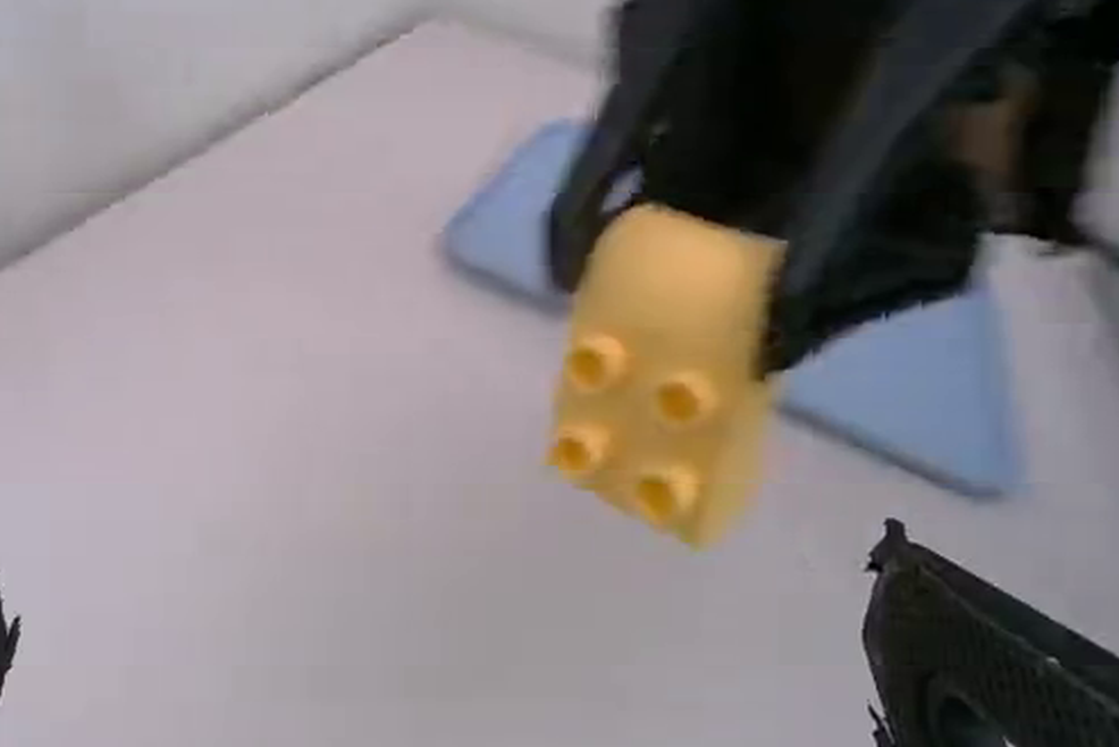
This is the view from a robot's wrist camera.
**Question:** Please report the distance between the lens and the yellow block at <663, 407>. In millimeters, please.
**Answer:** It's about 131 mm away.

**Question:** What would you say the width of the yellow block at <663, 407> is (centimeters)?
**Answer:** Looks like 3.1 cm.

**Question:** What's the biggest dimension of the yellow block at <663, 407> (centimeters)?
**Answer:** I'd say 4.7 cm.

